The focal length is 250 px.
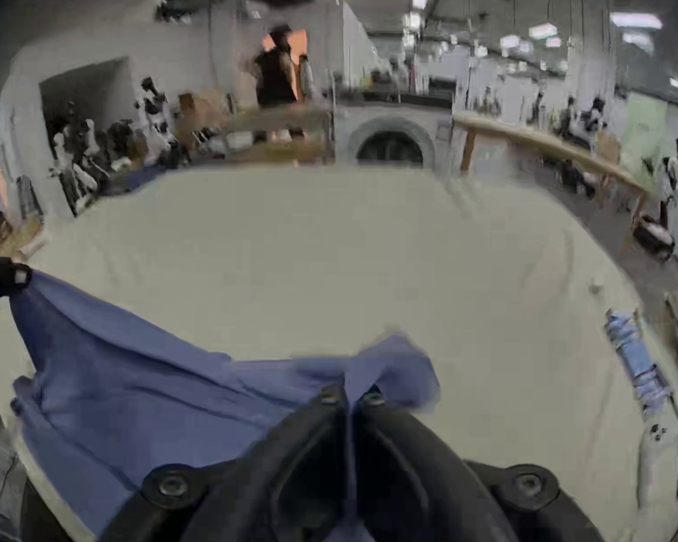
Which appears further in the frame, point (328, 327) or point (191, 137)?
point (191, 137)

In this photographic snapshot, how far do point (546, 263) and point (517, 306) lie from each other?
180 mm

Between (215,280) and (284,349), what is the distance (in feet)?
0.605

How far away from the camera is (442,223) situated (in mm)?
507

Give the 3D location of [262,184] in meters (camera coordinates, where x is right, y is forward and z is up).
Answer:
(-0.238, 0.728, 0.268)

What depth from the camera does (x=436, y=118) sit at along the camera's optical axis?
1002 millimetres

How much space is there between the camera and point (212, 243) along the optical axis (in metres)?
0.471

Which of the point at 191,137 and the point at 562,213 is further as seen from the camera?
the point at 191,137

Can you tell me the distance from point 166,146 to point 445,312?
409.1 centimetres

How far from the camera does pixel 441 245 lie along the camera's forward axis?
1.459ft

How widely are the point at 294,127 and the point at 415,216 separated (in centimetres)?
112.4

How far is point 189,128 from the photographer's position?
133.78 inches

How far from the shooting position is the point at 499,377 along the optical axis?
24.3cm

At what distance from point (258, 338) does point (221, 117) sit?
1.550m

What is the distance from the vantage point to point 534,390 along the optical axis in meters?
0.221

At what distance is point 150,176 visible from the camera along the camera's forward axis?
0.899m

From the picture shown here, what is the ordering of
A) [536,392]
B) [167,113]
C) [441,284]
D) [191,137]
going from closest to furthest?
[536,392]
[441,284]
[167,113]
[191,137]

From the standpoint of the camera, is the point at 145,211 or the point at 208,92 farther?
the point at 208,92

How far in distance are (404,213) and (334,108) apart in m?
0.876

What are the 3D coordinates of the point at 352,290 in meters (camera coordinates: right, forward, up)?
(0.019, 0.362, -0.028)

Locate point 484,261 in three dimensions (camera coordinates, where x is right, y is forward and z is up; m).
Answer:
(0.263, 0.405, 0.017)

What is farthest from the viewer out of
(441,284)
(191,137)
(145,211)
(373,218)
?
(191,137)

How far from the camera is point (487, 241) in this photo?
455 mm
